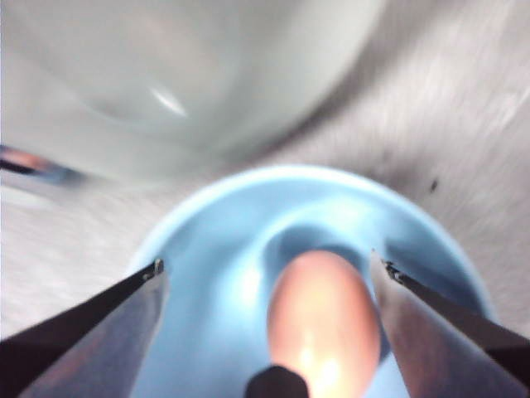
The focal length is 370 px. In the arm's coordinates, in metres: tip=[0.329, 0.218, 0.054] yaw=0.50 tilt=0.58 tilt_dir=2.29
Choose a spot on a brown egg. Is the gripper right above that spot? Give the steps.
Brown egg: at (325, 318)
Spot straight below the gripper: (277, 270)
Gap right in the picture ≈ 0.019 m
Gap up in the picture ≈ -0.017 m
Picture right, in the arm's axes = (cos(yaw), sin(yaw)) = (cos(0.50), sin(0.50)) = (0.878, 0.479)
Picture up, in the arm's axes = (-sin(yaw), cos(yaw)) = (-0.479, 0.878)
Move = gap right × picture right + gap up × picture up = 0.019 × (0.878, 0.479) + (-0.017) × (-0.479, 0.878) = (0.025, -0.006) m
Goal = tip + move = (0.329, 0.218) + (0.025, -0.006) = (0.354, 0.212) m
Length of the move = √(0.025² + (-0.006)²) = 0.026 m
Lined up (within 0.02 m)? 0.026 ≥ 0.02, so no
